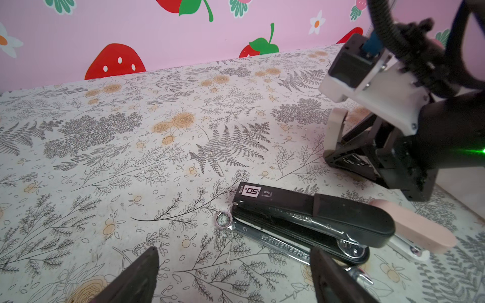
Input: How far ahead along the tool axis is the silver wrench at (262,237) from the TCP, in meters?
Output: ~0.071 meters
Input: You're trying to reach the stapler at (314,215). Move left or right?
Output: Right
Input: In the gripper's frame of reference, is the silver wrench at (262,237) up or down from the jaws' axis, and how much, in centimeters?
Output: Down: 7.1 centimeters
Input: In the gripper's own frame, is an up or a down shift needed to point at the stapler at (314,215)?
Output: Down
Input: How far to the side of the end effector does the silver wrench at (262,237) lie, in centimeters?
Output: Right: 3.1 centimeters
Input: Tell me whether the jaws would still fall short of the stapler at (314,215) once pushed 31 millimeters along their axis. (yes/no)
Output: Yes
